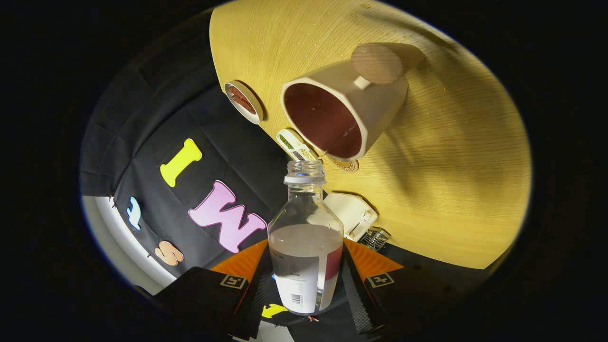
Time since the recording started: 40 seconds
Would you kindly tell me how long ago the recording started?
The recording started 40 seconds ago.
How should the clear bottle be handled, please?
Gently, keeping it upright.
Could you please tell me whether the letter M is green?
No, the letter M is pink.
The small round dish at (243,102) is how far from the camera?
45.9 centimeters.
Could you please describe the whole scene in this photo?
A clear bottle is held between the gripper's jaws in front of a light wooden surface, where a pale container with a reddish-brown interior and a few smaller items can be seen. To the left, colourful letter shapes lie on black fabric. The round view is framed by darkness, as if seen through a wide-angle lens.
